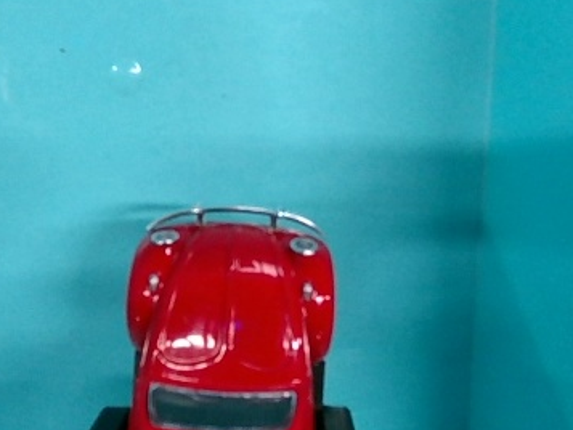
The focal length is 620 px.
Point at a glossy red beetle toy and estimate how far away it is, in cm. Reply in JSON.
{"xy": [230, 305], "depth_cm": 13.1}
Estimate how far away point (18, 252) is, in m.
0.175
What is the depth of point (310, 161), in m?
0.188
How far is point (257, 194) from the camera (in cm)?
18.7
